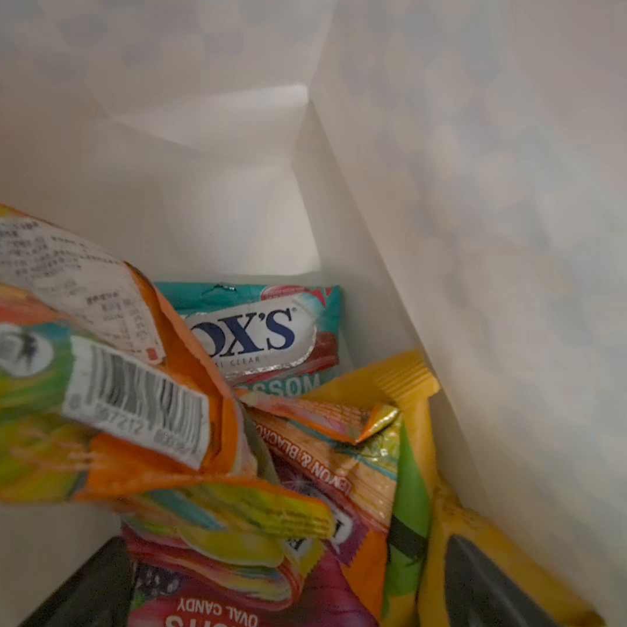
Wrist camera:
If this image were mirrored left-to-right, would the teal packet near (266, 333) then be to the left or right of the yellow packet near (411, 387)?
Right
Within the frame, could more equal-width items be lined up side by side to the left of the yellow packet near (411, 387) than to its right?
Yes
Advising a photographer using on-camera flash on two matching objects: which risks being underexposed, the crumpled barcode packet near (50, 400) or the yellow packet near (411, 387)?
The yellow packet
If you cut out the teal packet near (266, 333) and the crumpled barcode packet near (50, 400) and pasted them in a row keeping their left-to-right order, which would be leftmost, the crumpled barcode packet near (50, 400) or the teal packet near (266, 333)?
The crumpled barcode packet
To blur out the crumpled barcode packet near (50, 400) for privacy, which half of the image should I blur, right or left?
Left
